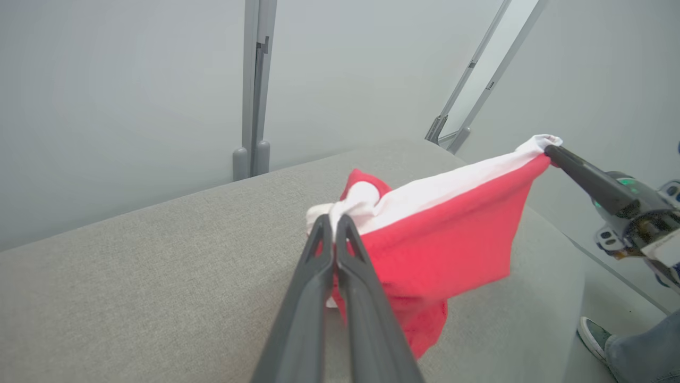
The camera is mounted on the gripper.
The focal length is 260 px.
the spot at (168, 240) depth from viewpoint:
29.7 centimeters.
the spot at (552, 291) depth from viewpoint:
42.4 centimeters.
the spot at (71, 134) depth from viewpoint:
40.5 centimeters.
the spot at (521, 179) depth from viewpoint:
20.7 centimeters.
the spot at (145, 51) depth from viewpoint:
40.9 centimeters.
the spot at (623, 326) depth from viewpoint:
71.9 centimeters.
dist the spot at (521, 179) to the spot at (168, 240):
36.4 centimeters.
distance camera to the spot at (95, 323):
21.8 centimeters.
